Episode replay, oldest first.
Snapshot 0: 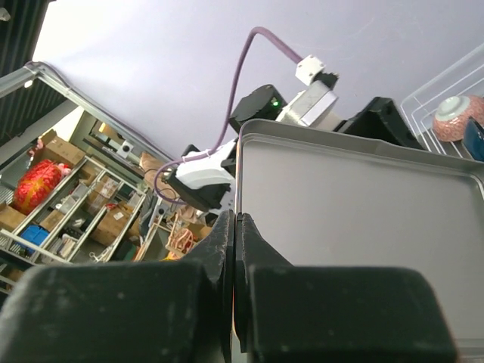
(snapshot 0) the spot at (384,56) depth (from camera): 72.8 cm
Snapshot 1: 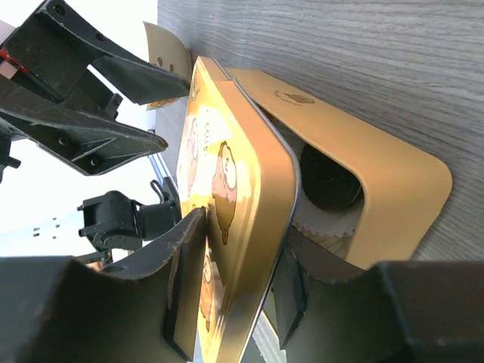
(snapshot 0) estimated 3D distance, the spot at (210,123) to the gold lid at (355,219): 81.5 cm
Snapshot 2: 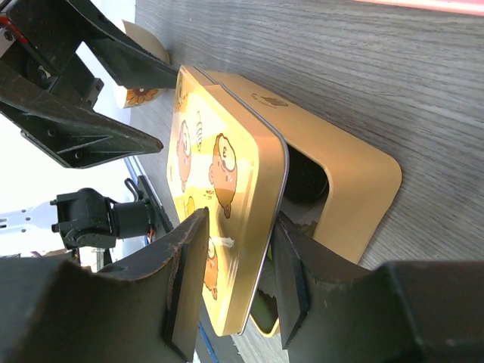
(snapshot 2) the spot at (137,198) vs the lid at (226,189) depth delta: 42.8 cm
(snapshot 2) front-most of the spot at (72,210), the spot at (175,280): the spot at (175,280)
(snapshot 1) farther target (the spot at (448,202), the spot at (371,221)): the spot at (448,202)
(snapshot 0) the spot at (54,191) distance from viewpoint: 361.2 cm
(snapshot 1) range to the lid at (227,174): 11.7 cm
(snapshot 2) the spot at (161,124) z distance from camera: 47.4 cm
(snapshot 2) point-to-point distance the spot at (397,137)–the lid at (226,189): 8.9 cm
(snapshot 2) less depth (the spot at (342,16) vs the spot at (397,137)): the spot at (397,137)
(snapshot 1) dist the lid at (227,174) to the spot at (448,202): 9.5 cm
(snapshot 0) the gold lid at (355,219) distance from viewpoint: 17.4 cm
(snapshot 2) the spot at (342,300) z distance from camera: 4.8 cm
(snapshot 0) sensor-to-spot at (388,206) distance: 18.5 cm
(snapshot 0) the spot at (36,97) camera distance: 388.7 cm
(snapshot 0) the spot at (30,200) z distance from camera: 339.7 cm
